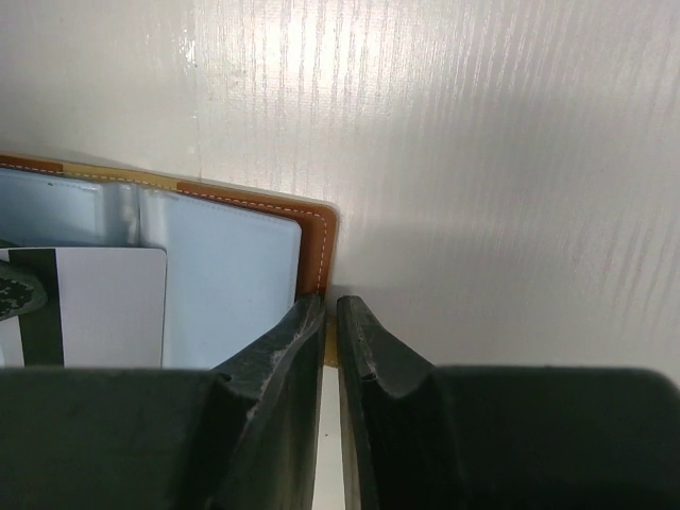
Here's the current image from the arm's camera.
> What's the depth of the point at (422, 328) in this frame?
6.1 in, roughly.
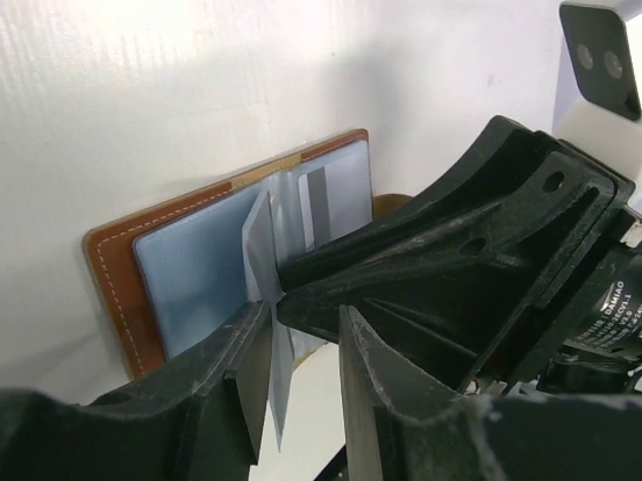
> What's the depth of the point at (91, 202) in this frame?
5.2 in, roughly.
